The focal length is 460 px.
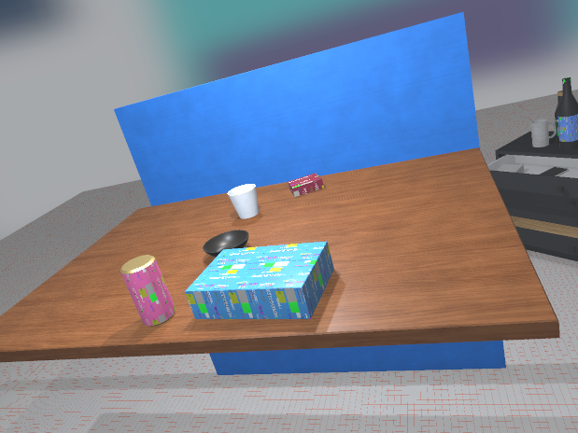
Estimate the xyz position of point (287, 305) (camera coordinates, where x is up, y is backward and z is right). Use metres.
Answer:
(-0.146, -0.758, -0.003)

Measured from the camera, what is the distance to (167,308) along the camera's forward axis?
0.860 metres

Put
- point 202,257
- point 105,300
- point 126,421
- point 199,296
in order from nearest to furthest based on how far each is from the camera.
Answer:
1. point 199,296
2. point 105,300
3. point 202,257
4. point 126,421

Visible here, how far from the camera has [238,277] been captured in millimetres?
819

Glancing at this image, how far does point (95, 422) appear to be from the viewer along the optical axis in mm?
1973

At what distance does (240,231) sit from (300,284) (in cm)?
40.2

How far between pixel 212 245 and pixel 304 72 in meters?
0.650

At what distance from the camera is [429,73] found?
1.352 metres

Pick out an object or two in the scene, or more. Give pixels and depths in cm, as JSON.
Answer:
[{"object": "can", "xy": [148, 290], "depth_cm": 83.0}, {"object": "cup", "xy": [245, 201], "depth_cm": 124.4}, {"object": "bowl", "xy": [226, 242], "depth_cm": 112.2}, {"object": "box", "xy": [262, 283], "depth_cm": 77.7}]

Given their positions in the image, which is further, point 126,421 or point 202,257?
point 126,421

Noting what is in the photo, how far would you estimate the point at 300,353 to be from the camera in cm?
189.8

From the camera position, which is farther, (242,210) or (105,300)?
(242,210)

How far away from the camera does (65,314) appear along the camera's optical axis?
1.002 m

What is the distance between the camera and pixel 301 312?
75.4cm

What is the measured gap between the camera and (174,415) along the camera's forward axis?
189.2 centimetres

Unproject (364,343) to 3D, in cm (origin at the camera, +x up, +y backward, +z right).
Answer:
(-19.2, -70.3, 11.3)

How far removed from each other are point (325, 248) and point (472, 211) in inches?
13.12

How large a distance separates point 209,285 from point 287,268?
143 millimetres
